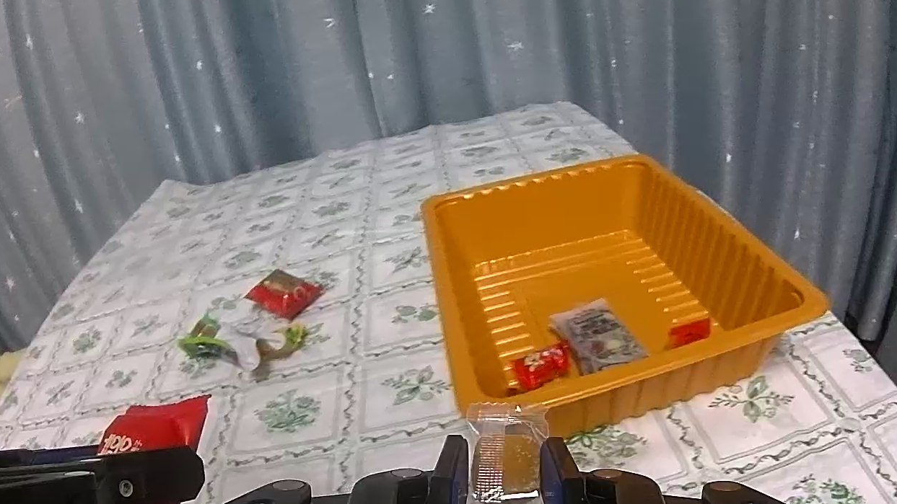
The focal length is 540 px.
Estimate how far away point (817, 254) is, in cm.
125.0
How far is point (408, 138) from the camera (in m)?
0.839
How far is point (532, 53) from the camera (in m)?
0.848
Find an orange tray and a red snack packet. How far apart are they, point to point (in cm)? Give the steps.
Orange tray: pixel (523, 249), depth ≈ 48.7 cm
Red snack packet: pixel (535, 370), depth ≈ 34.5 cm
Offset in the image plane ≈ 9.6 cm
Depth offset = 48.7 − 34.5 = 14.2 cm
Straight-line distance = √(offset in the image plane² + depth offset²) = √(9.6² + 14.2²) = 17.1 cm
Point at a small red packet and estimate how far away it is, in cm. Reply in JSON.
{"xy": [146, 425], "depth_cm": 15.8}
